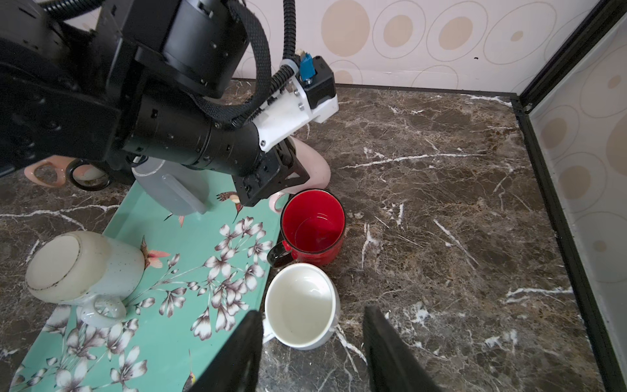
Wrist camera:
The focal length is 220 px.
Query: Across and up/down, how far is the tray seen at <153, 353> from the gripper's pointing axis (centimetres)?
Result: Aligning the claw with the tray seen at <153, 353> in the end effector's frame takes 22.4 cm to the left and 23.4 cm down.
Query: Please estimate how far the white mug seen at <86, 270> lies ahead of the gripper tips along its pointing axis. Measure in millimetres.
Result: I'd say 144 mm.
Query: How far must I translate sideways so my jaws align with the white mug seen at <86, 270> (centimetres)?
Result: Maybe 29.0 cm to the left.
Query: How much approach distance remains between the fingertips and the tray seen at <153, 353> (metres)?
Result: Roughly 0.117 m ahead of the tips.
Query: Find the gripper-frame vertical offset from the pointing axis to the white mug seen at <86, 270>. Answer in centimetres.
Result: In the end effector's frame, the vertical correction needed to align with the white mug seen at <86, 270> is 11.7 cm down.
